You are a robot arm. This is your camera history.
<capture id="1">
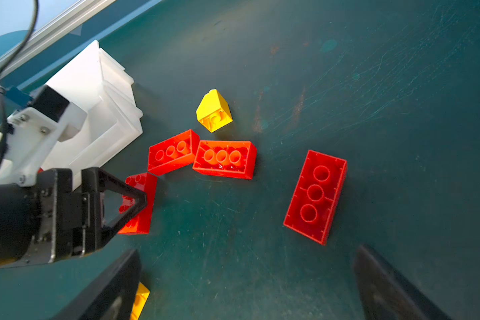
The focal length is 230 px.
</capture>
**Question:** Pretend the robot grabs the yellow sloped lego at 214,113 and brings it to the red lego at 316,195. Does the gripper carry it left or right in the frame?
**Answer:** right

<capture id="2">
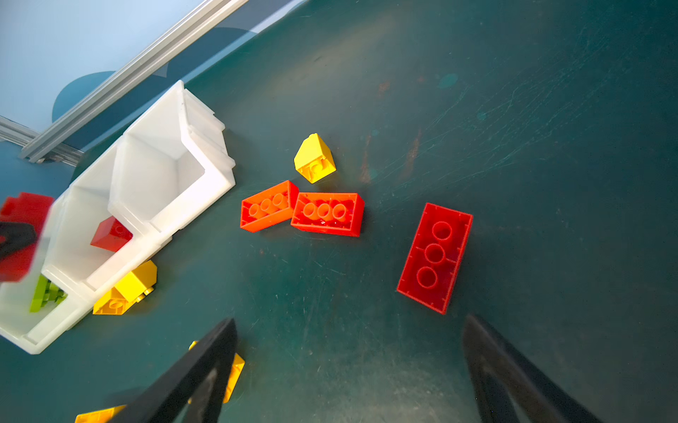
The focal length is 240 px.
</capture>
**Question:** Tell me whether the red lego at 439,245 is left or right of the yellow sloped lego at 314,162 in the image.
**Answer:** right

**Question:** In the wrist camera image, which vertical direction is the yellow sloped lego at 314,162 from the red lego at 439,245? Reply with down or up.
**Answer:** up

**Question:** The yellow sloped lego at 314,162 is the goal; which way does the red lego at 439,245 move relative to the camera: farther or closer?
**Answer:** farther

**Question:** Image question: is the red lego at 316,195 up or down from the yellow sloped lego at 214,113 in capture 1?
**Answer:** down

